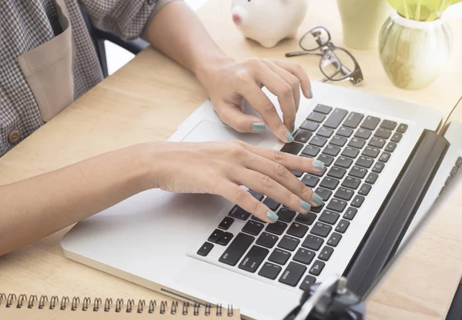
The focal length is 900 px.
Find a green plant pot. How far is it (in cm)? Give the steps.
Position in the image: (413, 51)
Edges: (388, 75), (445, 21)
Size in pixels = √((445 - 388)² + (75 - 21)²) = 79 px
Real size ≈ 10.2 cm
Distance = focal length · real size / size in pixels = 900 · 10.2 / 79 = 116.2 cm
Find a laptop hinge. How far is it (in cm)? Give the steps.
Position in the image: (396, 213)
Edges: (353, 291), (438, 136)
Size in pixels = √((438 - 353)² + (291 - 136)²) = 177 px
Real size ≈ 18.9 cm
Distance = focal length · real size / size in pixels = 900 · 18.9 / 177 = 96.1 cm
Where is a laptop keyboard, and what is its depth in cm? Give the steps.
Position in the image: (335, 185)
Edges: (249, 271), (381, 118)
Size in pixels = √((381 - 249)² + (271 - 118)²) = 202 px
Real size ≈ 21.9 cm
Distance = focal length · real size / size in pixels = 900 · 21.9 / 202 = 97.6 cm
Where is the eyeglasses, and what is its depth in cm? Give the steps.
Position in the image: (329, 57)
Edges: (302, 36), (362, 82)
Size in pixels = √((362 - 302)² + (82 - 36)²) = 76 px
Real size ≈ 10.5 cm
Distance = focal length · real size / size in pixels = 900 · 10.5 / 76 = 124.3 cm
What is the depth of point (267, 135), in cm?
111.4
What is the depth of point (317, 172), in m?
1.014
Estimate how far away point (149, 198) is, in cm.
101.2
